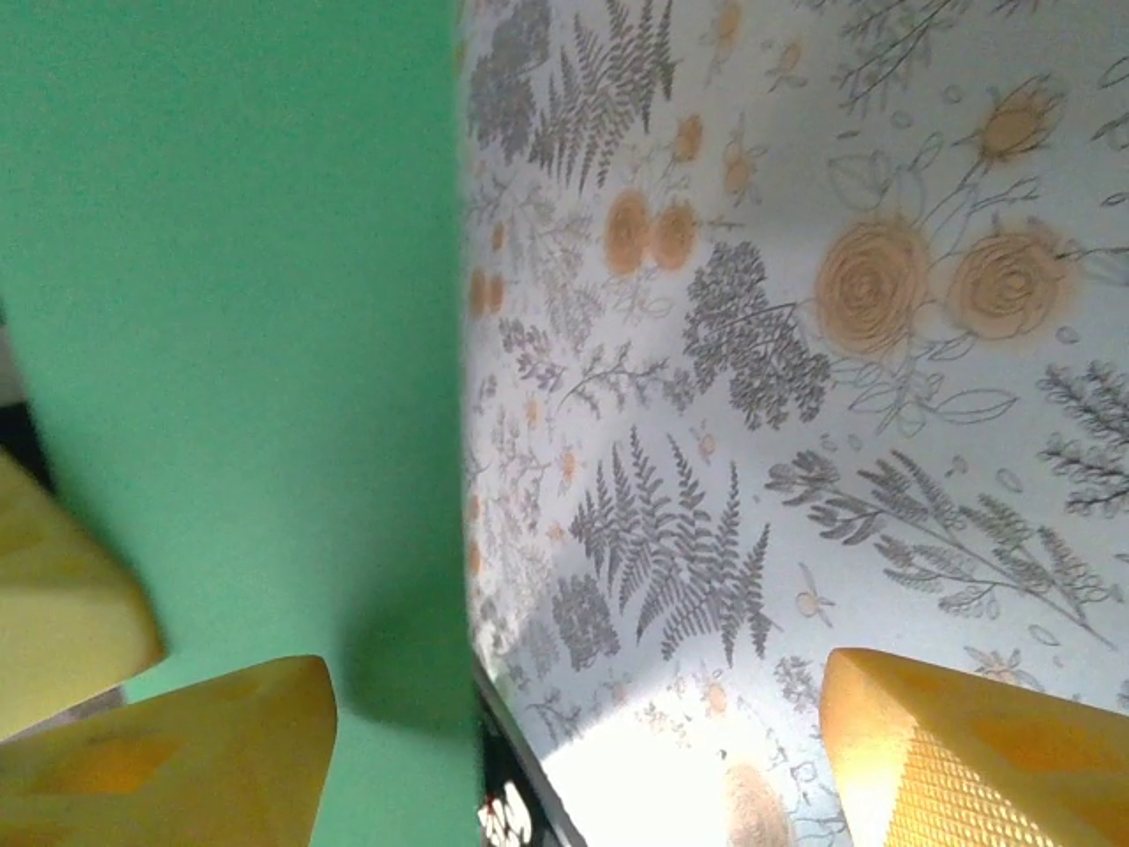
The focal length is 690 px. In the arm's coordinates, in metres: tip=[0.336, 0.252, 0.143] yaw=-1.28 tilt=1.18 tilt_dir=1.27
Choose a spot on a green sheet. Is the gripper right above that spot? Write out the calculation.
Green sheet: pixel (230, 256)
Spot straight below the gripper: (1105, 601)
Offset right in the image ~ -0.008 m
Offset up in the image ~ 0.057 m
Image right, in the arm's axes = (cos(yaw), sin(yaw)) = (cos(-1.28), sin(-1.28)) = (0.287, -0.958)
Image up, in the arm's axes = (-sin(yaw), cos(yaw)) = (0.958, 0.287)
Move = offset right * image right + offset up * image up = -0.008 * (0.287, -0.958) + 0.057 * (0.958, 0.287) = (0.052, 0.024) m
Goal = tip + move = (0.336, 0.252) + (0.052, 0.024) = (0.388, 0.276) m
Length of the move = sqrt(0.052**2 + 0.024**2) = 0.057 m
Lined up (within 0.02 m)? 0.057 >= 0.02, so no
